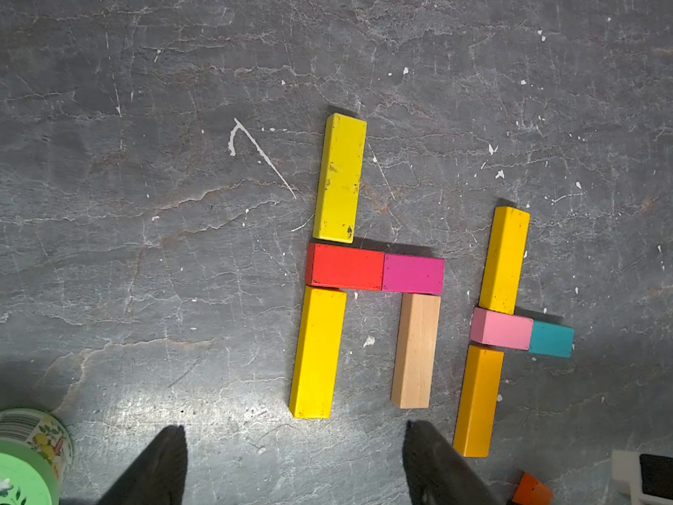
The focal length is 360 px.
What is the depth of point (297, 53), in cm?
27.1
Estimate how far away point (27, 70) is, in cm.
21.4
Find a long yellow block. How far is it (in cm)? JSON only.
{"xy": [317, 358], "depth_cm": 26.6}
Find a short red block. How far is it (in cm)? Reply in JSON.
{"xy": [342, 267], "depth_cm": 26.9}
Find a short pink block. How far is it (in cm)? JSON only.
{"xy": [498, 329], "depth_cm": 32.4}
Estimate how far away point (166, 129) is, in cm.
24.1
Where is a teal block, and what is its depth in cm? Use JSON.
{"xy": [551, 338], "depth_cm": 34.7}
